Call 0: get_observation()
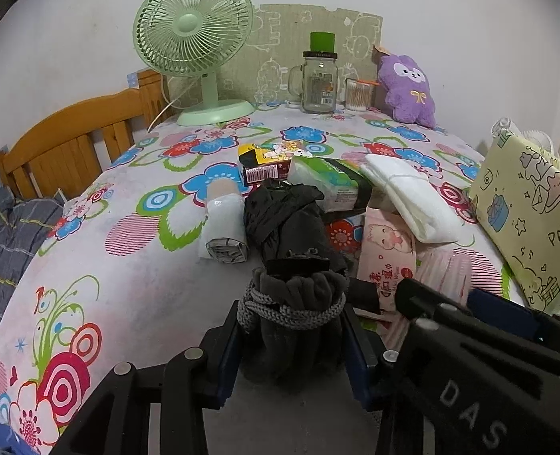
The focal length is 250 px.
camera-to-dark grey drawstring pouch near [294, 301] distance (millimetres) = 80
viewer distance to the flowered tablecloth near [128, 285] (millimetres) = 147
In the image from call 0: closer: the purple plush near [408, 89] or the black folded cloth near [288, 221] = black folded cloth
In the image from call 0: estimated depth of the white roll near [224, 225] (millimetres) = 167
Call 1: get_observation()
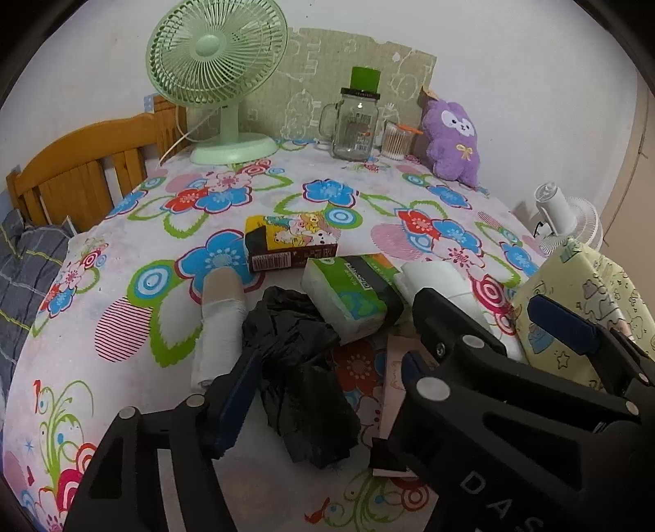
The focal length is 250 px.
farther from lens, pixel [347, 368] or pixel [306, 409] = pixel [347, 368]
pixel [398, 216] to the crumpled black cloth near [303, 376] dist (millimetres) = 246
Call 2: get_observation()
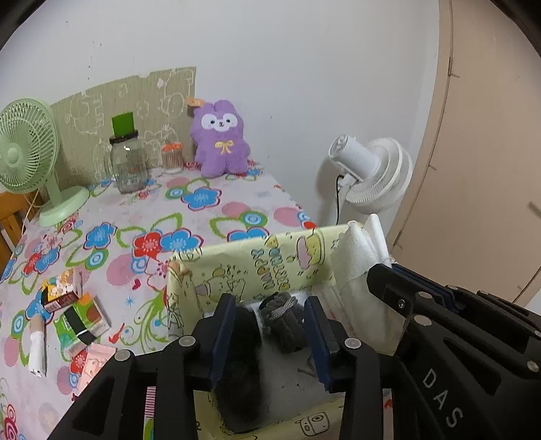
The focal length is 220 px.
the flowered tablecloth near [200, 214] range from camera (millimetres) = 388
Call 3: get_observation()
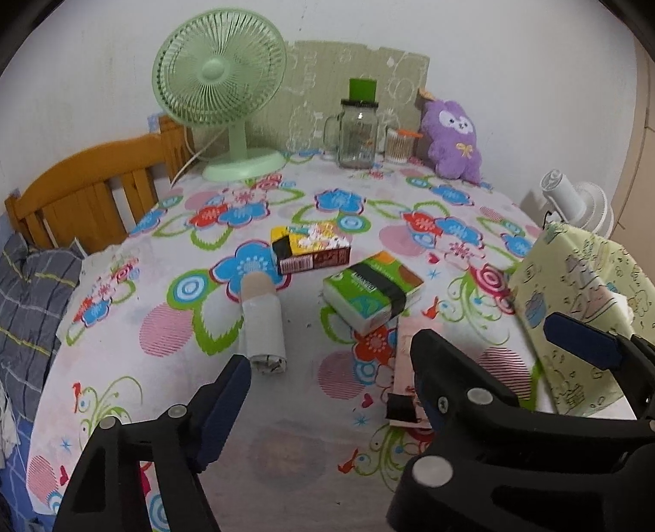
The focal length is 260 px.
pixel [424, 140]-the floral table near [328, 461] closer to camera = floral table near [328, 461]
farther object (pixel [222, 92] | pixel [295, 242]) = pixel [222, 92]
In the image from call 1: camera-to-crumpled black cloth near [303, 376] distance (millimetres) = 110
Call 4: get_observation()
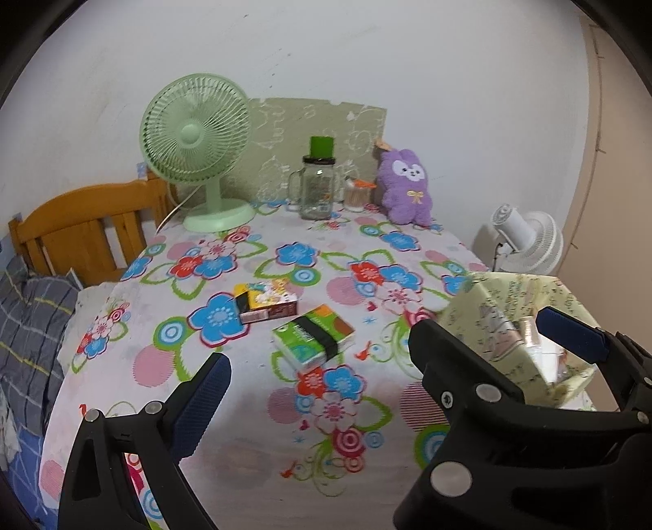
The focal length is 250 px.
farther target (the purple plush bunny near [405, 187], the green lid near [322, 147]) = purple plush bunny
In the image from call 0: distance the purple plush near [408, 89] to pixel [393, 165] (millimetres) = 435
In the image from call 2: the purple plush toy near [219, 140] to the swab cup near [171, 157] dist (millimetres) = 132
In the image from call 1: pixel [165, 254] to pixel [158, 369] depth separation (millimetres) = 72
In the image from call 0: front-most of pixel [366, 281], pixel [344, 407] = pixel [344, 407]
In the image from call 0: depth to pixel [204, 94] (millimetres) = 462
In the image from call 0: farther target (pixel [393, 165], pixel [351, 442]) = pixel [393, 165]
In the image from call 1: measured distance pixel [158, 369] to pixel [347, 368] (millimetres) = 124
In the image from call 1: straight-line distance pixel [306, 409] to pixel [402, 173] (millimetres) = 445
